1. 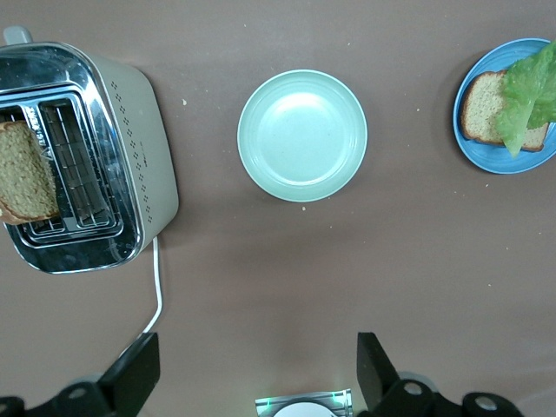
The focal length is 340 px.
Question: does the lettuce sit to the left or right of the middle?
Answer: right

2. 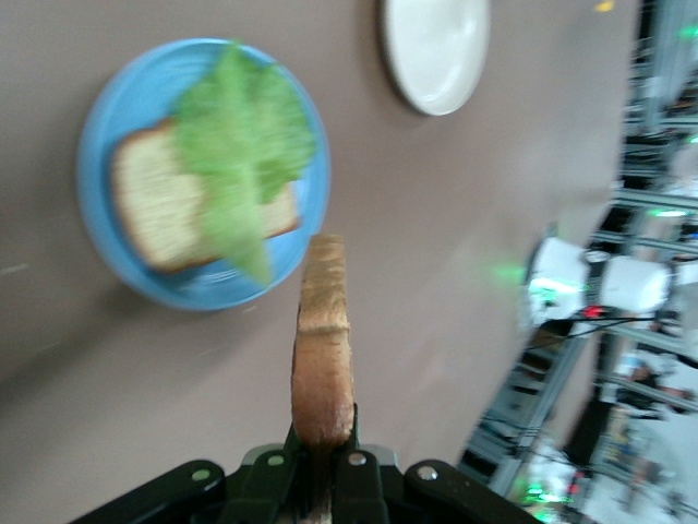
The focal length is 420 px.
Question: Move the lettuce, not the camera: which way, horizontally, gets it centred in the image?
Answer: right

